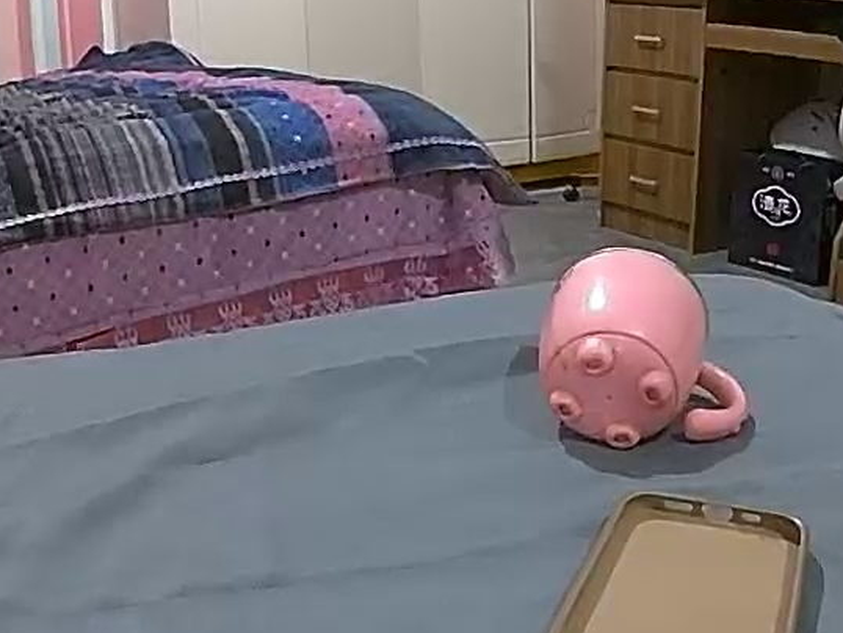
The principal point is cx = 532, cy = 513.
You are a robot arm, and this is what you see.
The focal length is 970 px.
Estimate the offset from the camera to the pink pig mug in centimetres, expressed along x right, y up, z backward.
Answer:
(3.6, 5.4, -41.9)
